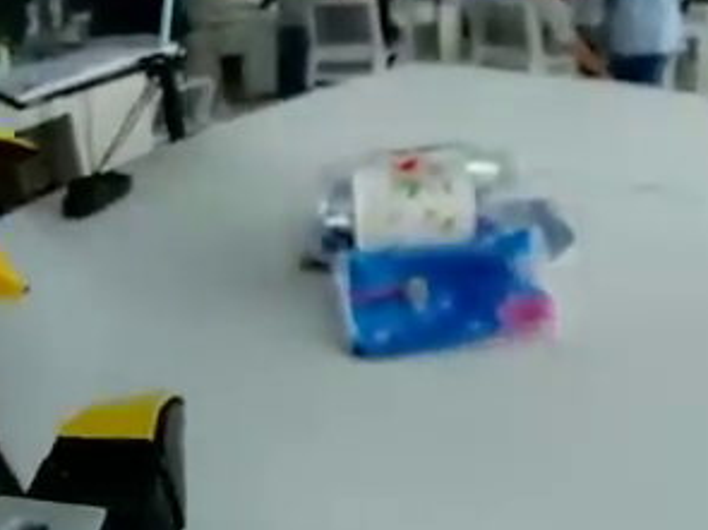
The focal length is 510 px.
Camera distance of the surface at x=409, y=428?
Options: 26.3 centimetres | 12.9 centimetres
26.3 centimetres
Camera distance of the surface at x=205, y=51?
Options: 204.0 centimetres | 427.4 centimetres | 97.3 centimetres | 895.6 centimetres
427.4 centimetres
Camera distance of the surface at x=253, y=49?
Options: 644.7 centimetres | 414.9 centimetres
414.9 centimetres
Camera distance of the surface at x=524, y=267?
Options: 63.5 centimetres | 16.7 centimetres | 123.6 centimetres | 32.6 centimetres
32.6 centimetres
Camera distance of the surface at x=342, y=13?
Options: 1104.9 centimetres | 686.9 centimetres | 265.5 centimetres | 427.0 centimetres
265.5 centimetres
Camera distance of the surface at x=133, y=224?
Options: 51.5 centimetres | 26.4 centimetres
51.5 centimetres
